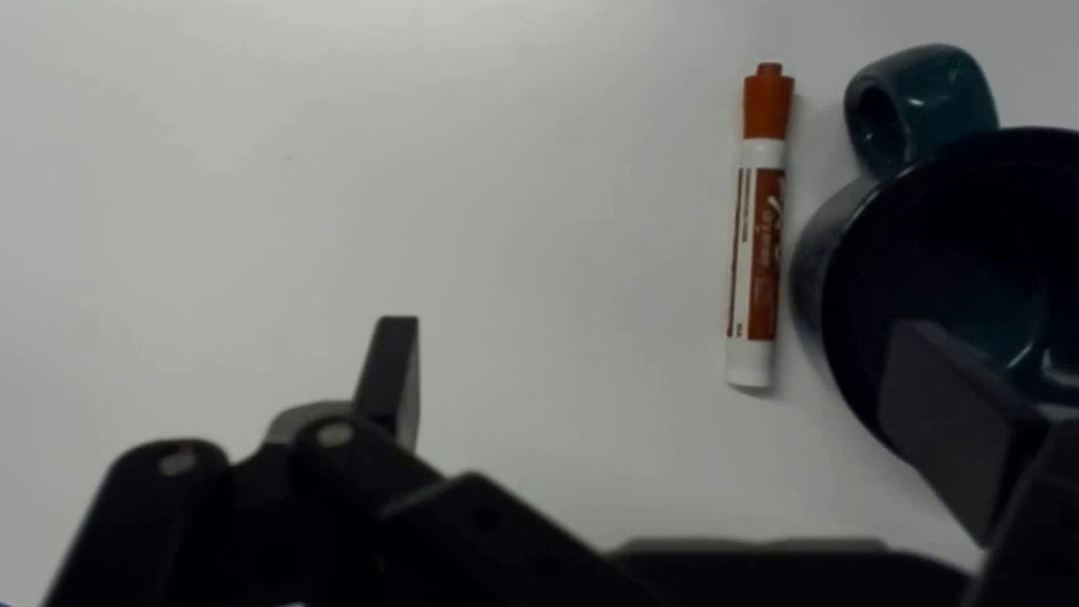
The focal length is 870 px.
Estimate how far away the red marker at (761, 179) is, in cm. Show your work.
Physical size ≈ 12.4 cm
Endpoints: (747, 391), (770, 63)
Apparent size = √((770 - 747)² + (391 - 63)²) = 329 px
Depth = focal length × physical size / apparent size = 870 × 12.4 / 329 = 32.8 cm
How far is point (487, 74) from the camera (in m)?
0.35
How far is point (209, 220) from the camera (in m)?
0.38
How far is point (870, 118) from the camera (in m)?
0.29
